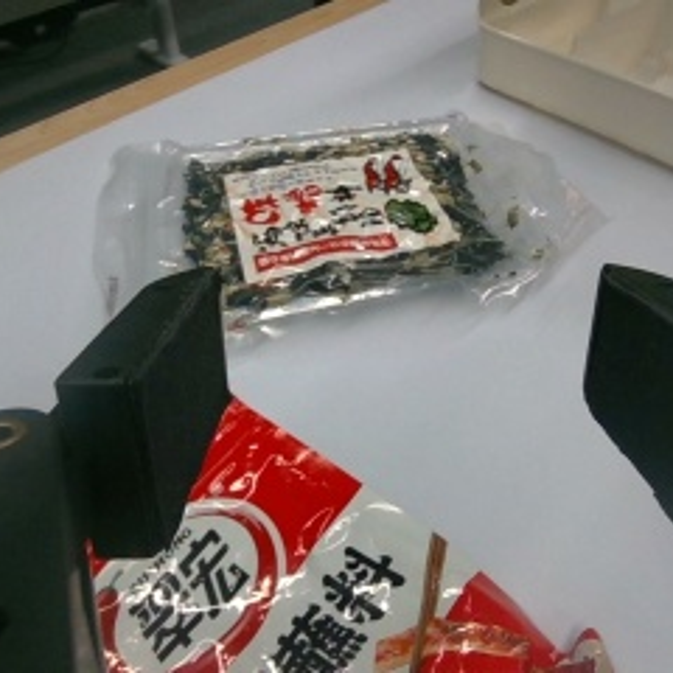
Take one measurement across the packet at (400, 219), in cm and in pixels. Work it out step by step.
Real span ≈ 27.9 cm
Edges: (97, 249), (588, 202)
Apparent span = √((588 − 97)² + (249 − 202)²) = 493 px
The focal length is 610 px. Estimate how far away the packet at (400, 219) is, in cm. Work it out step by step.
Depth = focal length × real span ÷ apparent span = 610 × 27.9 ÷ 493 = 34.5 cm
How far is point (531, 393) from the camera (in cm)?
29.2
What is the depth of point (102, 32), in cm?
200.6
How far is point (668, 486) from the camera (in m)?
0.088
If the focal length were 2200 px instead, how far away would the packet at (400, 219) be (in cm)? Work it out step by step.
Depth = focal length × real span ÷ apparent span = 2200 × 27.9 ÷ 493 = 124.5 cm
